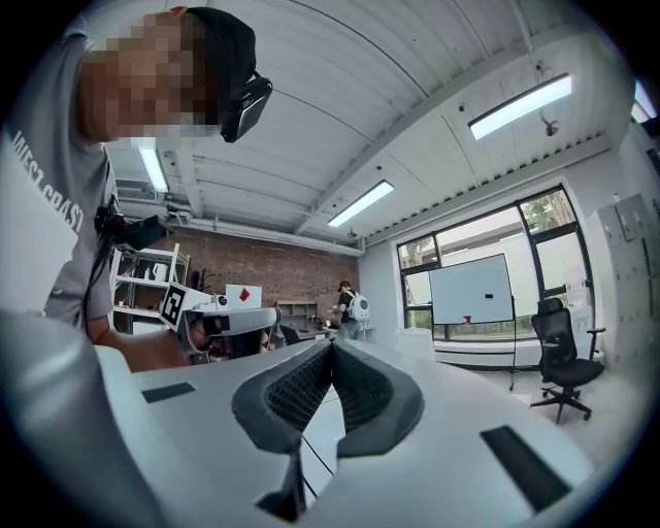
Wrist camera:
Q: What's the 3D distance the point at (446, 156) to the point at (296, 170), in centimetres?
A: The point at (446, 156) and the point at (296, 170) are 193.8 cm apart.
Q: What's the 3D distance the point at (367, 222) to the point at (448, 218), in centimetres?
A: The point at (367, 222) and the point at (448, 218) are 159.4 cm apart.
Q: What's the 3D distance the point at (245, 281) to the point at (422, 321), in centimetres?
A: The point at (245, 281) and the point at (422, 321) are 367.2 cm apart.
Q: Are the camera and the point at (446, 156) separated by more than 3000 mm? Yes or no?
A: No
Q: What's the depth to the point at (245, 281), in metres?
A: Looking through the camera, the point at (245, 281) is about 2.682 m away.
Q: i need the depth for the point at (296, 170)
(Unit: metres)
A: The point at (296, 170) appears at a camera distance of 1.838 m.
